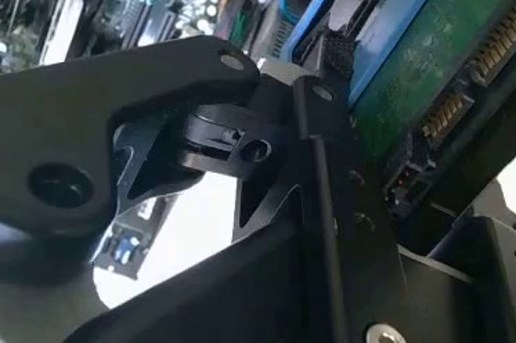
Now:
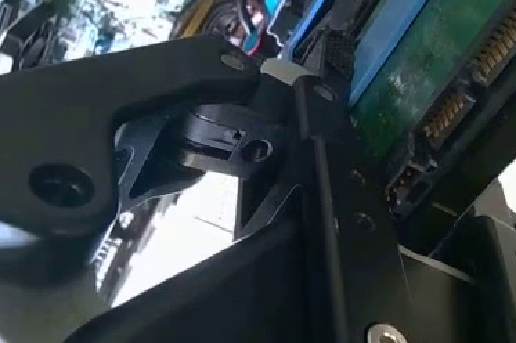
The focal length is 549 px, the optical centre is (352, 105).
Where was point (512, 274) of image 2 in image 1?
on the gripper
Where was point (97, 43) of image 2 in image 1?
out of view
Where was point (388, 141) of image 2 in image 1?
on the gripper
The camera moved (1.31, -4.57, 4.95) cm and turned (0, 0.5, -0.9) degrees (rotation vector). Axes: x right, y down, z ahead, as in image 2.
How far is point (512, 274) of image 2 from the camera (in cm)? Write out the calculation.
In image 1: it moves with the camera, so can't triangulate
Depth by eye ≈ 8.8 cm
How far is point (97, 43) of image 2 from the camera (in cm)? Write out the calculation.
In image 1: out of view, so can't triangulate
Depth by eye ≈ 37.7 cm
